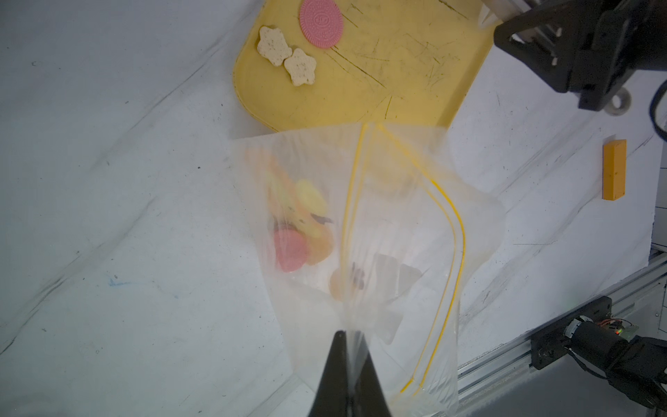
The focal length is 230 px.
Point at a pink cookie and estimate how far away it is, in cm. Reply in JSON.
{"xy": [320, 18], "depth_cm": 22.3}
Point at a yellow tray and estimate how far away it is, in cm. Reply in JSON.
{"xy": [397, 73], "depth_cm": 25.7}
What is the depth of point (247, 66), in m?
0.21
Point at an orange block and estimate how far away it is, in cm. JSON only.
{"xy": [615, 151], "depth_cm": 36.6}
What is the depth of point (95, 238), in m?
0.21
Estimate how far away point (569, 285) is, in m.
0.42
